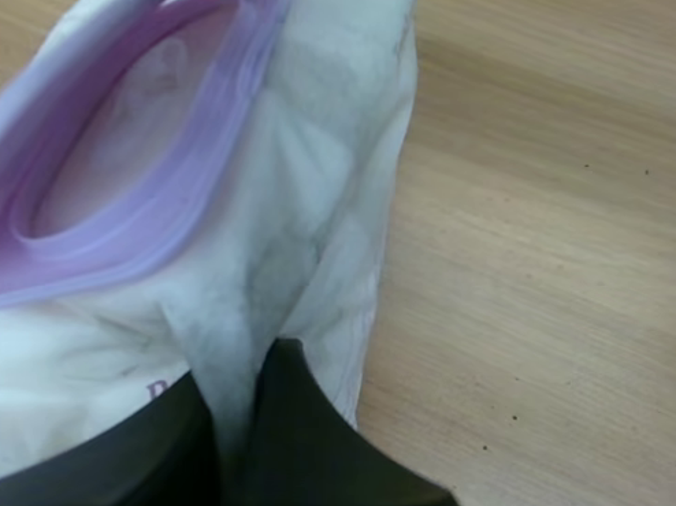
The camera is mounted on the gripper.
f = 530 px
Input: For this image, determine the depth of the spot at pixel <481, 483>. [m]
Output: About 0.160 m from the camera.
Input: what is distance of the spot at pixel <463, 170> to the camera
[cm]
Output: About 21.5 cm.
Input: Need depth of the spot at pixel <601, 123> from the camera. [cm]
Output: I'd estimate 22.9 cm.
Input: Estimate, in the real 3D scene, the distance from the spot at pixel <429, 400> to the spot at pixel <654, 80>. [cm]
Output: They're about 18.2 cm apart.
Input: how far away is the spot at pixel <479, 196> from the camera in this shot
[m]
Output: Its depth is about 0.209 m.
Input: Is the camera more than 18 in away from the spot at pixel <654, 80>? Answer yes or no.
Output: no
